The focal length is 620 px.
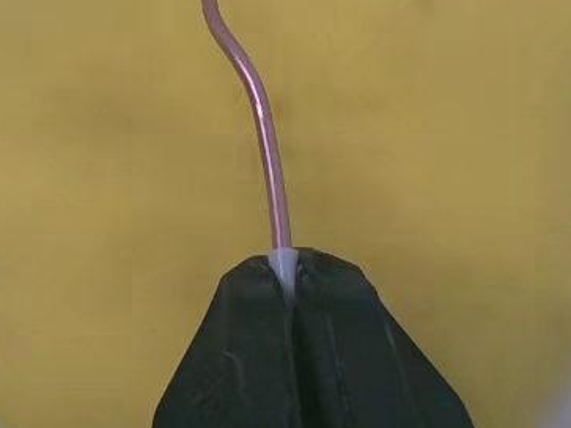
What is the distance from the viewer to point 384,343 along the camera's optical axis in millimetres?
73

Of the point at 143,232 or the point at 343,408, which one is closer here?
the point at 343,408

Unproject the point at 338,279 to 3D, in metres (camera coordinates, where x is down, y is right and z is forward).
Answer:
(0.009, 0.007, 0.086)

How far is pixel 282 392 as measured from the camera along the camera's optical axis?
0.215 feet

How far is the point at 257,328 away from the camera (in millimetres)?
74

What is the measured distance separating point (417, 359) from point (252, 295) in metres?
0.02

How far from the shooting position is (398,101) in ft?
0.55

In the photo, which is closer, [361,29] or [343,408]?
[343,408]

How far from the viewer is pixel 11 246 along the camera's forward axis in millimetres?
147

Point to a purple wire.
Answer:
(252, 101)

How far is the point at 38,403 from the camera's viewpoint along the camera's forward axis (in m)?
0.14

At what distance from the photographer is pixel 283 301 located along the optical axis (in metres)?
0.08

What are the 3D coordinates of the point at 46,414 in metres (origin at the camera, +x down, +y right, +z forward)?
(0.047, -0.056, 0.142)

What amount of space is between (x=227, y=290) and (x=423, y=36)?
118mm

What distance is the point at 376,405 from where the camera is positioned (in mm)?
65

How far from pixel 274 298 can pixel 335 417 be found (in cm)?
2.1
